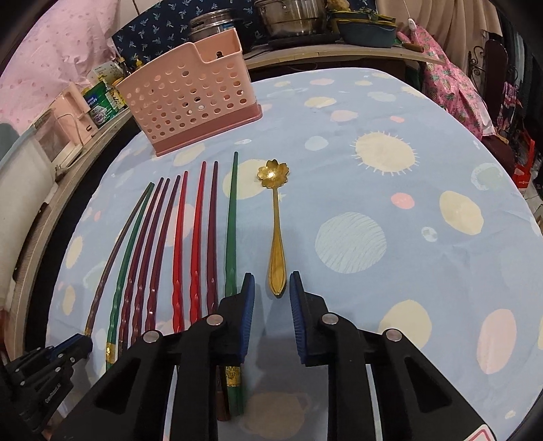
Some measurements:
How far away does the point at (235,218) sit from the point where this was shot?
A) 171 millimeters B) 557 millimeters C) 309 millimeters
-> A)
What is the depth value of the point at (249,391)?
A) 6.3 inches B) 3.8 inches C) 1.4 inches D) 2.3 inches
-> B)
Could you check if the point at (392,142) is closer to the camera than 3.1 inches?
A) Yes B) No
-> B)
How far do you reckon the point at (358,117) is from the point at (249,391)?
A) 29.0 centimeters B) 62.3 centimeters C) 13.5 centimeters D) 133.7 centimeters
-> A)
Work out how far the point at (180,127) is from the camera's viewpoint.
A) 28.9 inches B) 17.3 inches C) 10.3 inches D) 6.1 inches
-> C)
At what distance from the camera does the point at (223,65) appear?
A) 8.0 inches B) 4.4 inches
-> A)
